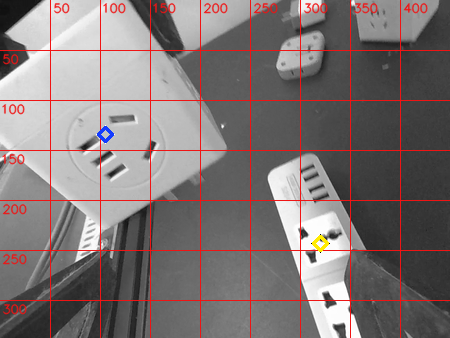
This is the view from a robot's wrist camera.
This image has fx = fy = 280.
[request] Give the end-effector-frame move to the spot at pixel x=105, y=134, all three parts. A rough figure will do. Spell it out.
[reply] Forty-one millimetres to the left, forty-three millimetres up and thirteen millimetres forward
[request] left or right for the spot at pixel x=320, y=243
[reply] Right
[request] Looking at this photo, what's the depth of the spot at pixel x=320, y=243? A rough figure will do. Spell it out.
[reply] Two hundred one millimetres
